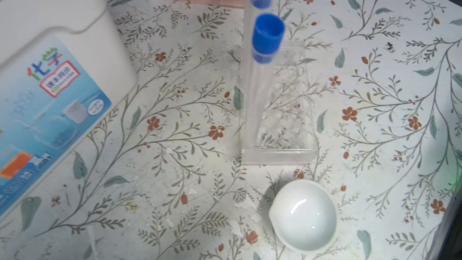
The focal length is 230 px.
Across, is the blue lid at pixel x=270, y=26 bigger than 30 millimeters?
Answer: No
Give me the range from the camera to the small white dish.
Answer: Around 239 millimeters
Compute the depth of the blue lid at pixel x=270, y=26 in camera coordinates.
Answer: Around 116 millimeters
